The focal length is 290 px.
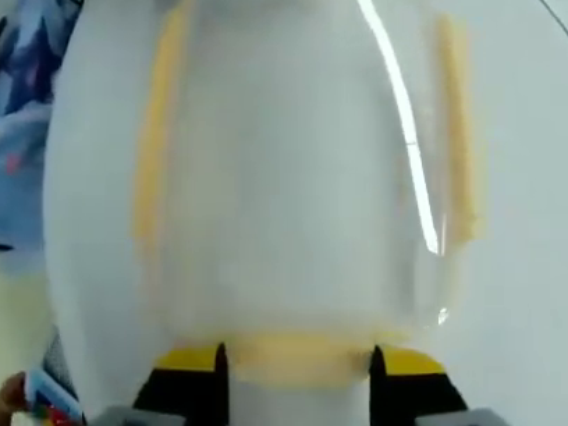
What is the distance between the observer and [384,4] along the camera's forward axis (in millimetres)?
169

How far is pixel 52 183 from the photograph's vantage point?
0.15 metres

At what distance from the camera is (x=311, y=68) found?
15.6 cm

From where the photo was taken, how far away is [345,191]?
0.461ft

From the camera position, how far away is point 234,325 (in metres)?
0.13

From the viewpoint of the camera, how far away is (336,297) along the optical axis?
0.429 feet

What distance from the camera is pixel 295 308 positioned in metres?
0.13

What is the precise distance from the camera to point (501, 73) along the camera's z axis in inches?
6.10

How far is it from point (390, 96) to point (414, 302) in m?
0.11

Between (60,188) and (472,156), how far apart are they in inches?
9.99

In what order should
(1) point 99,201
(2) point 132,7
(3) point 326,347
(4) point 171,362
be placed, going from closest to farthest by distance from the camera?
(4) point 171,362 → (3) point 326,347 → (1) point 99,201 → (2) point 132,7

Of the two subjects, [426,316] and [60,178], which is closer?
[426,316]

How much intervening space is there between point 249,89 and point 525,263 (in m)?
0.19

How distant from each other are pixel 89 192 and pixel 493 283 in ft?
0.78

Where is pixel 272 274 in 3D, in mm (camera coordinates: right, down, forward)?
(-6, 29, 134)

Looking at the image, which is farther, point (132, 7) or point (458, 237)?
point (132, 7)

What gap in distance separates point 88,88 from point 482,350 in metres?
0.30

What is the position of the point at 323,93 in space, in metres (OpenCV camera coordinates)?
(0.021, -0.066, 0.152)

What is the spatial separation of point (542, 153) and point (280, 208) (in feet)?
0.60

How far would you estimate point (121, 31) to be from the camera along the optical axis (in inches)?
6.86

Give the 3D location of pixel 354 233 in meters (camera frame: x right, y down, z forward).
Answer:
(0.033, 0.010, 0.136)

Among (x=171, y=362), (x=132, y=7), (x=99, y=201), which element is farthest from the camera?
(x=132, y=7)

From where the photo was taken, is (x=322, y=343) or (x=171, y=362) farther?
(x=322, y=343)
